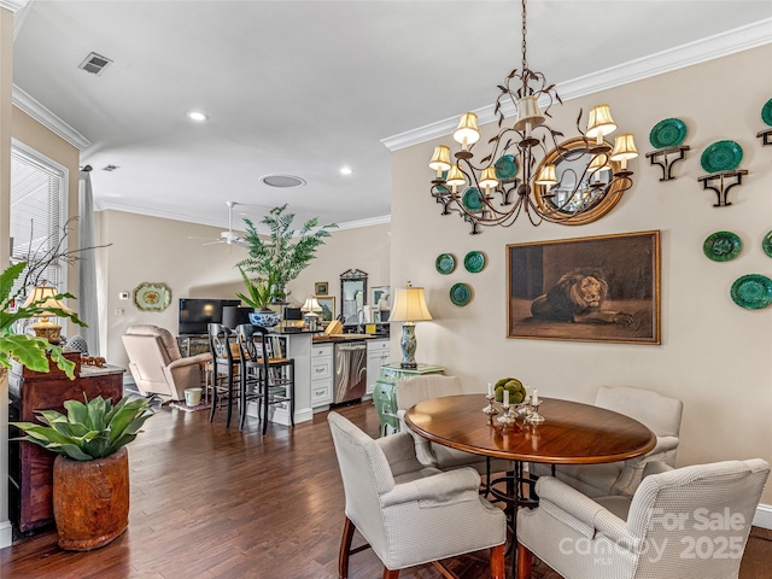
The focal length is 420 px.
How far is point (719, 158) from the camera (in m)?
2.68
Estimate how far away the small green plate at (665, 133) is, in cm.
286.2
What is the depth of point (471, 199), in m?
3.84
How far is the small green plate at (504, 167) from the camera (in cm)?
354.3
